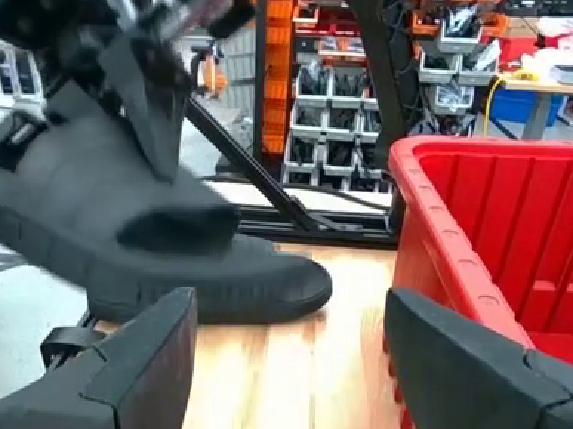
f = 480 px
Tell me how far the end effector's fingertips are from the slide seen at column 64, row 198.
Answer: Something like 20.5 cm.
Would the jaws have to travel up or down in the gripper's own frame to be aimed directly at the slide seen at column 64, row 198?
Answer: It's down.
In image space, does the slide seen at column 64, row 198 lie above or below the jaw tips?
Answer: The slide seen at column 64, row 198 appears above the jaw tips in the camera image.
